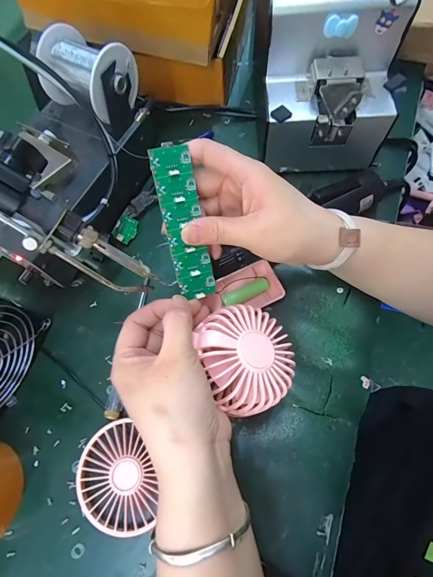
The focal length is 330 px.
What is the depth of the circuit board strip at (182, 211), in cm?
25.7
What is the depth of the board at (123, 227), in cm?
36.4
